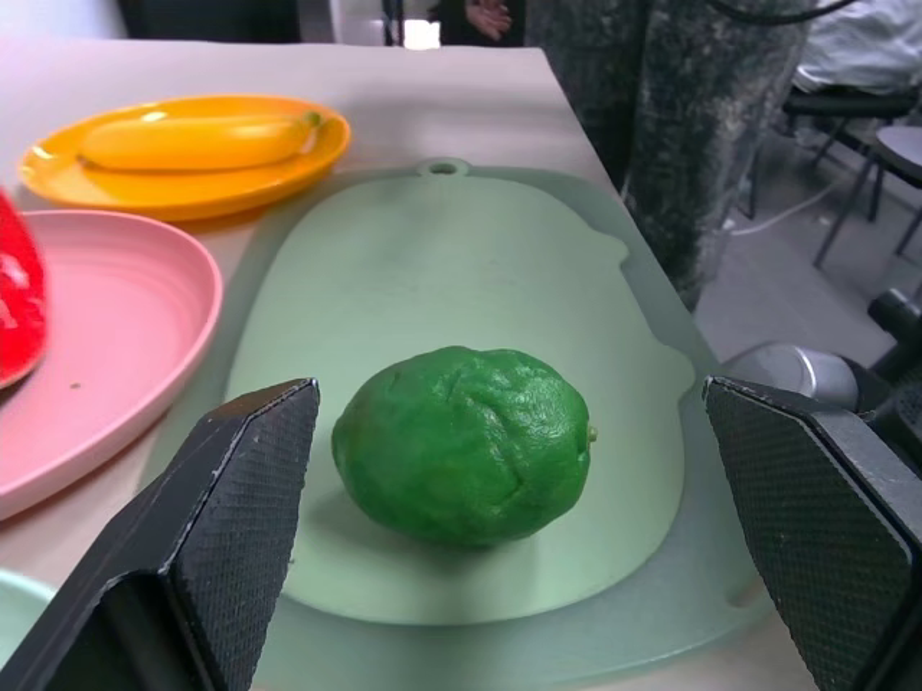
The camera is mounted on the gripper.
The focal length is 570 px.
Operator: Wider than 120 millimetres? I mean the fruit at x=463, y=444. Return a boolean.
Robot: false
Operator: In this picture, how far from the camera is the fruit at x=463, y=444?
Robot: 13.4 centimetres
